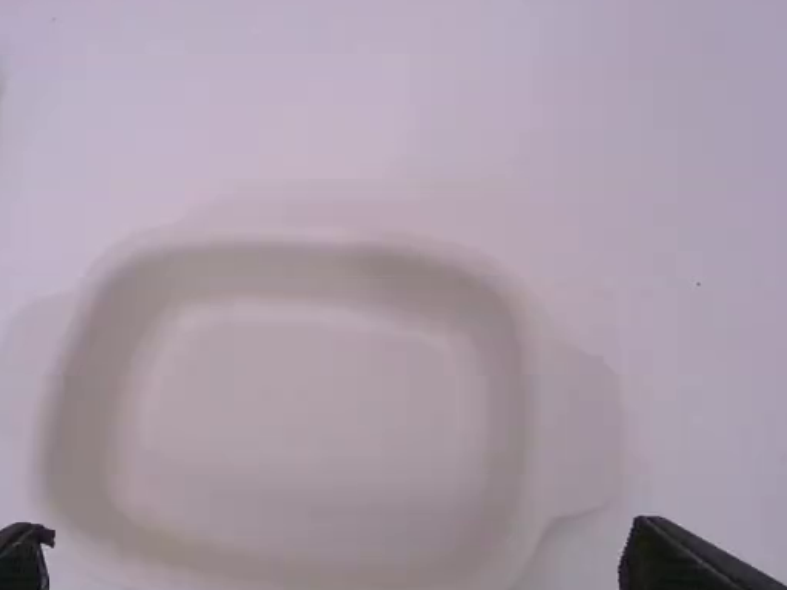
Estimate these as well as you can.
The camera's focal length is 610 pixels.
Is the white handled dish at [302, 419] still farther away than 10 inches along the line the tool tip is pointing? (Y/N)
N.
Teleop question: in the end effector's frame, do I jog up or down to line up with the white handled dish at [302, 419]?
Down.
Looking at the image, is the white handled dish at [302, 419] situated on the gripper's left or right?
Left.
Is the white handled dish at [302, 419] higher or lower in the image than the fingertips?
Higher.
